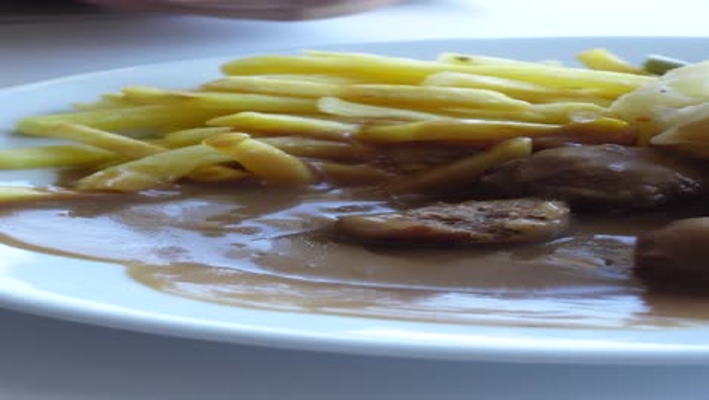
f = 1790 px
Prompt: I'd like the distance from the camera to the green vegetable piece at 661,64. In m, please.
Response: about 0.48 meters

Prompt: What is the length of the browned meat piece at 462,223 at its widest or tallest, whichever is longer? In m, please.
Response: about 0.05 meters

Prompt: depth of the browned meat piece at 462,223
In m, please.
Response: about 0.38 meters

